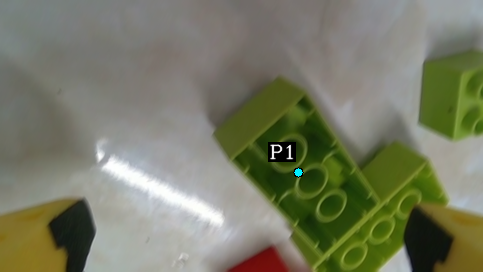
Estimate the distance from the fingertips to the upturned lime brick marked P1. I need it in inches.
1.2 inches

